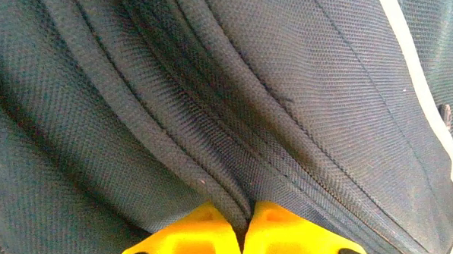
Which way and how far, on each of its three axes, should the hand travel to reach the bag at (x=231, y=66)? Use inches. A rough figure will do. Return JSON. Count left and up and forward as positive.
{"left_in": 0, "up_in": 2, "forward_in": 0}
